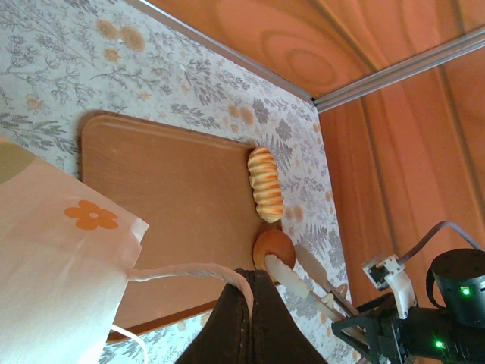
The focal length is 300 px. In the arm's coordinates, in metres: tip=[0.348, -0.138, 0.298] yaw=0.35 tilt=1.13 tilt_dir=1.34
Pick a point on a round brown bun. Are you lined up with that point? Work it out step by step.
Round brown bun: pixel (272, 244)
Spot straight below the gripper: (13, 296)
Error right in the picture ≈ 0.351 m
Error up in the picture ≈ 0.092 m
Picture right, in the arm's axes = (cos(yaw), sin(yaw)) = (cos(0.35), sin(0.35)) = (0.939, 0.343)
Picture up, in the arm's axes = (-sin(yaw), cos(yaw)) = (-0.343, 0.939)
Move = error right × picture right + error up × picture up = 0.351 × (0.939, 0.343) + 0.092 × (-0.343, 0.939) = (0.298, 0.207) m
Goal = tip + move = (0.348, -0.138) + (0.298, 0.207) = (0.646, 0.069) m
Length of the move = √(0.298² + 0.207²) = 0.363 m
Lined up (within 0.02 m)? 0.363 ≥ 0.02, so no
